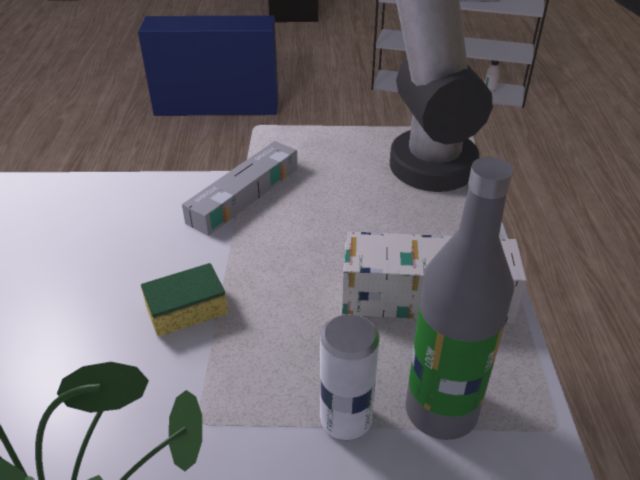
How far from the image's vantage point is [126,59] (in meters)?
2.940

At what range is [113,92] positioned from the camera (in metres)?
2.703

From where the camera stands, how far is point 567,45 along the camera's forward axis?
305.4cm

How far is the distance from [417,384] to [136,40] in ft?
9.451

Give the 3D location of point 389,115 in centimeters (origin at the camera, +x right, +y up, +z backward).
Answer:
(27.6, 49.4, -255.9)

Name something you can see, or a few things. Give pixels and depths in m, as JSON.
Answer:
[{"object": "bottle", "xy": [462, 312], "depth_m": 0.525}, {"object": "box", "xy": [239, 188], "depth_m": 0.903}]

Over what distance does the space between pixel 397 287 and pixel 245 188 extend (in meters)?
0.289

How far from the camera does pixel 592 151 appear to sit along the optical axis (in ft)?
7.752

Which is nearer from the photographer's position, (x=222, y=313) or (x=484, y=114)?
(x=222, y=313)

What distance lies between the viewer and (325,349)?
0.566 m

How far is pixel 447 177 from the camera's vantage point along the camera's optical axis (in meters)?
0.937

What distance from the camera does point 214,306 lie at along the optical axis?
753 millimetres

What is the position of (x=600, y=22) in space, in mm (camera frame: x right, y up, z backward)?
(1419, 1101, -3261)

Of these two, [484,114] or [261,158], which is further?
[261,158]

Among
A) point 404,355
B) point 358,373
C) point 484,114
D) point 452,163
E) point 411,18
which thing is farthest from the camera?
point 452,163

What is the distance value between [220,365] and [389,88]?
2183 mm

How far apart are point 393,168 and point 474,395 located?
1.501 ft

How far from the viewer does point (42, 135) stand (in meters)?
2.446
